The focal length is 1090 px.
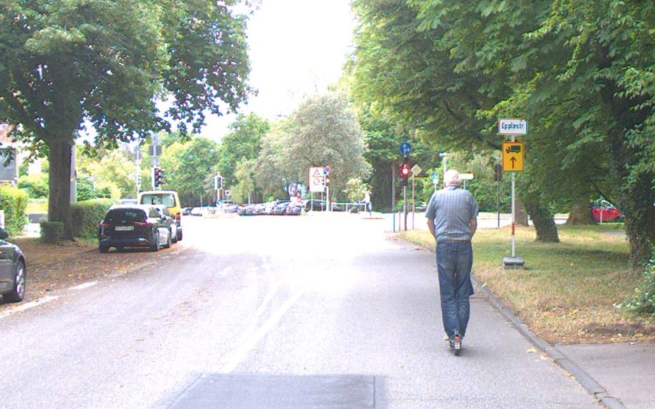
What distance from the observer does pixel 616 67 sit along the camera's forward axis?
52.2 feet

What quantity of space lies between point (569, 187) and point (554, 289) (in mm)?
7420

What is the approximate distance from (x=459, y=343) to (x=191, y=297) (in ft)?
25.4

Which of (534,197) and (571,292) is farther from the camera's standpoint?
(534,197)

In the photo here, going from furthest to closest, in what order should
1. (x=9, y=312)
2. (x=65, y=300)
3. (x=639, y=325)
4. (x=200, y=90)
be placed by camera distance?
(x=200, y=90), (x=65, y=300), (x=9, y=312), (x=639, y=325)

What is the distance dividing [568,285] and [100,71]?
12151mm

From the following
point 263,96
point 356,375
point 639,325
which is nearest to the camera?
point 356,375

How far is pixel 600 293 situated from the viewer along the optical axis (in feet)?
51.6

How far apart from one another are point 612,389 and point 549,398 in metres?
0.77

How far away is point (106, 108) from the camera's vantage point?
90.1ft

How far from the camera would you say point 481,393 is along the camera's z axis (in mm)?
9117

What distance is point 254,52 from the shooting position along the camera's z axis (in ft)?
110

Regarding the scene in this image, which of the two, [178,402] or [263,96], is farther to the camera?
[263,96]

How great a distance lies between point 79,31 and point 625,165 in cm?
1092

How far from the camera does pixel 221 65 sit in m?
34.7

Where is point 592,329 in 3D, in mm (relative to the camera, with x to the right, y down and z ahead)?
(3147, 1417, 12762)

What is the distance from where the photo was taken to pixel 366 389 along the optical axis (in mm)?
9089

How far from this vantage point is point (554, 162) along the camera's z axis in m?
23.5

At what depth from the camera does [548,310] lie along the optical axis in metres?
14.8

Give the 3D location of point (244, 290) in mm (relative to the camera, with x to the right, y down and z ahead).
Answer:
(-1456, 1453, 19387)

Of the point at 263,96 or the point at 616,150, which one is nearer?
the point at 616,150

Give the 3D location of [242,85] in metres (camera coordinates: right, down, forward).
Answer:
(-2.86, -3.83, 36.94)

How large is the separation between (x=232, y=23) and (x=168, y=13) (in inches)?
343
